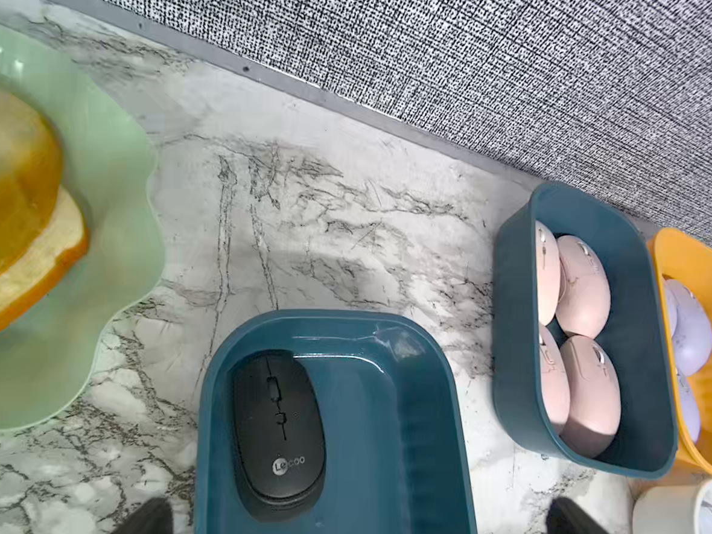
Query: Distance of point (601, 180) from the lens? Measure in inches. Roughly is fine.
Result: The range from the camera to point (601, 180) is 21 inches.
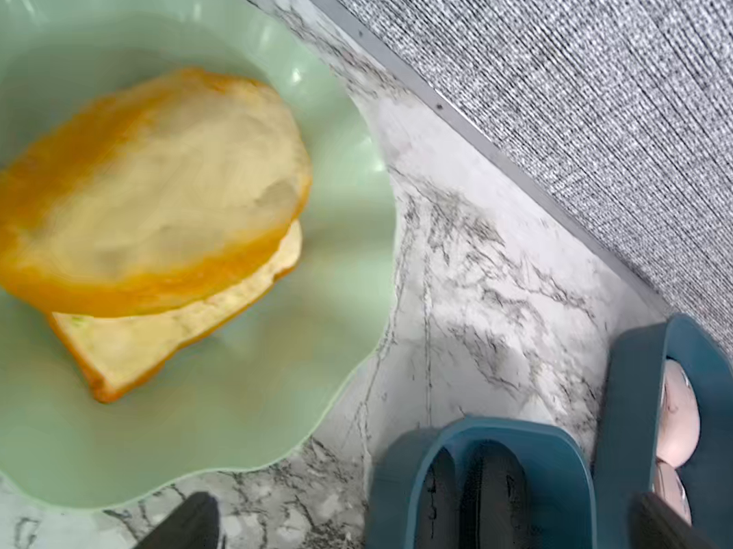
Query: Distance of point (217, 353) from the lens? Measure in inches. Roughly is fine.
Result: The range from the camera to point (217, 353) is 10 inches.
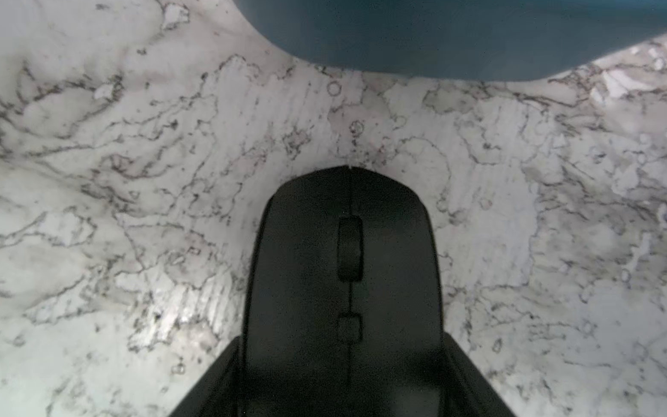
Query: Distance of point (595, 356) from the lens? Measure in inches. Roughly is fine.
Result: The range from the camera to point (595, 356) is 5 inches.
